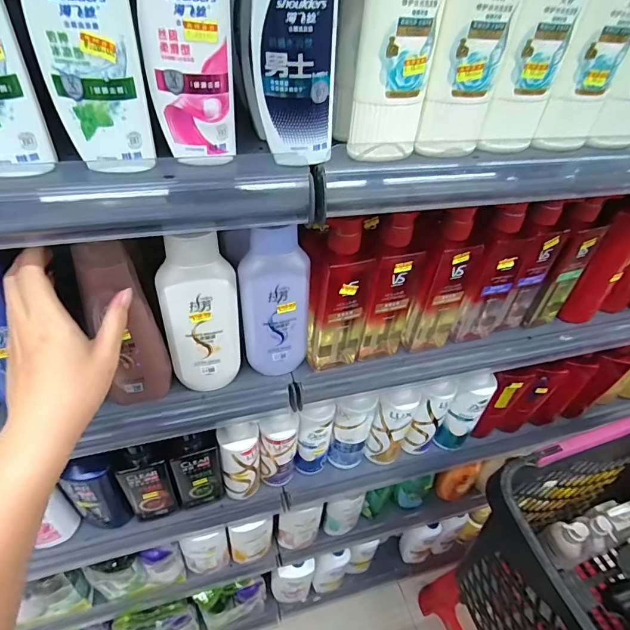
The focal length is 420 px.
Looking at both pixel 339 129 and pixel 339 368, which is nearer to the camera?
pixel 339 129

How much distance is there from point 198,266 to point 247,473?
430mm

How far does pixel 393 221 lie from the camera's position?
461 millimetres

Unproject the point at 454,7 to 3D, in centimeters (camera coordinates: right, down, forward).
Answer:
(10.1, -22.3, 30.7)

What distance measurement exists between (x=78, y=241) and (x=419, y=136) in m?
0.306

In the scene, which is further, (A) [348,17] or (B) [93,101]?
(A) [348,17]

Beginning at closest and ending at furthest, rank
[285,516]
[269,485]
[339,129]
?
1. [339,129]
2. [269,485]
3. [285,516]

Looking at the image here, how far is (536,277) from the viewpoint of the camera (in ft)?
1.891

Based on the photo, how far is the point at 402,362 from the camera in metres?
0.619

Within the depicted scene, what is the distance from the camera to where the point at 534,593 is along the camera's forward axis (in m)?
0.668

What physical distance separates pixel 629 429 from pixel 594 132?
2.812ft

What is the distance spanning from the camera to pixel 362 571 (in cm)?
126.3

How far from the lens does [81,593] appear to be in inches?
33.36

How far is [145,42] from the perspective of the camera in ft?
0.922

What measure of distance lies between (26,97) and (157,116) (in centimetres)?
8.1

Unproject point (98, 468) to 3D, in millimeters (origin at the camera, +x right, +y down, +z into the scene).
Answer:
(-307, 217, 600)

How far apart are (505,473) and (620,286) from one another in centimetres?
35.4

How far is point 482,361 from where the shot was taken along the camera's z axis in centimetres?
69.4

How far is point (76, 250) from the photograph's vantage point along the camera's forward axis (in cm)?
36.4

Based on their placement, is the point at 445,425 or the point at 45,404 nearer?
the point at 45,404

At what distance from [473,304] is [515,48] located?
0.313 metres

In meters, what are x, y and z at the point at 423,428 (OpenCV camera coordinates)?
(0.203, 0.211, 0.792)

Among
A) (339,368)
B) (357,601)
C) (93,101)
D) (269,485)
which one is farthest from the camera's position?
(357,601)
